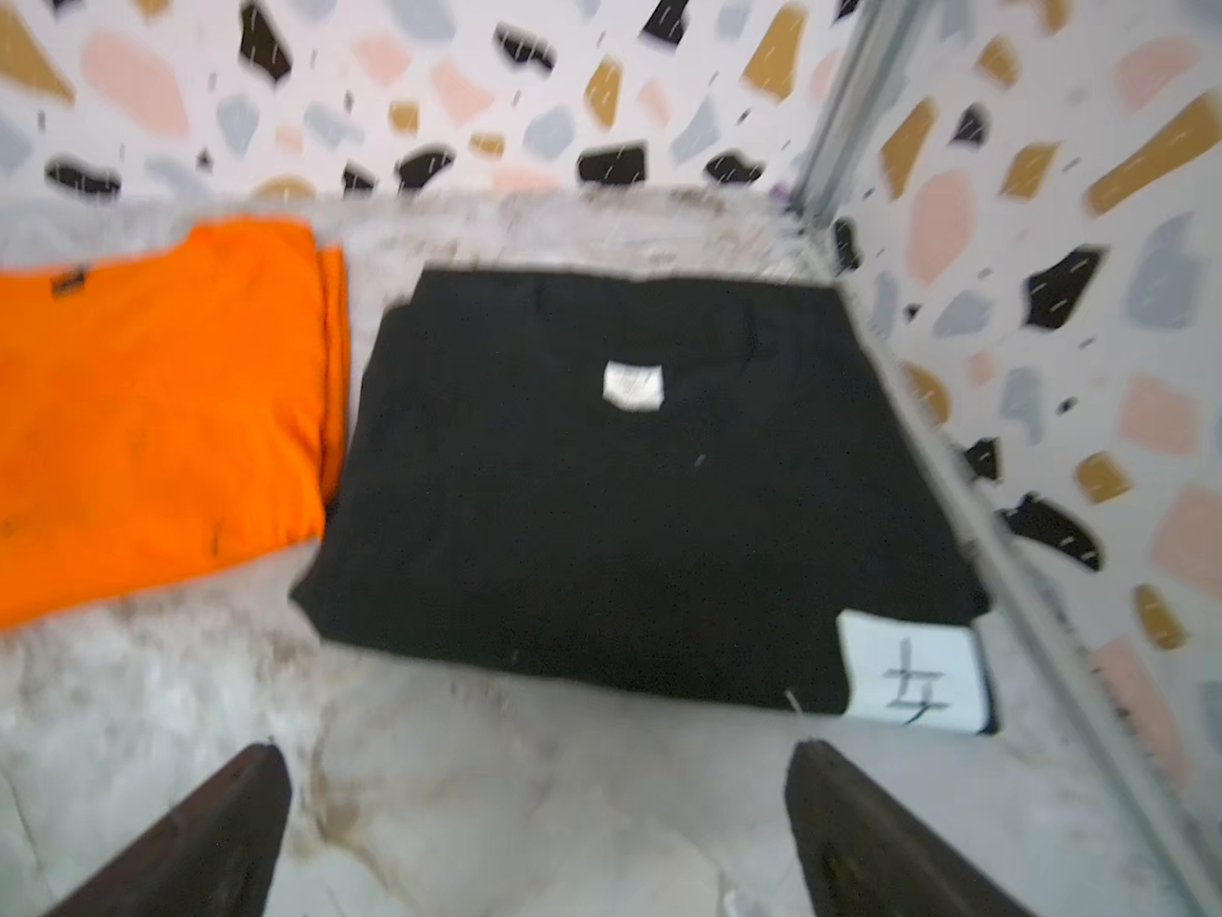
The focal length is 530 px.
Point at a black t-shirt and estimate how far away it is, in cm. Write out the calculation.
Position in the image: (632, 532)
Opposite edges: (351, 448), (943, 514)
Span in pixels = sqrt((943 - 351)**2 + (514 - 448)**2) = 596 px
Actual span ~ 27.1 cm
Distance from the camera = focal length * actual span / span in pixels = 530 * 27.1 / 596 = 24.1 cm
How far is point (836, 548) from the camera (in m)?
0.224
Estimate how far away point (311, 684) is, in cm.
20.5
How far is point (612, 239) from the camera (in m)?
0.377
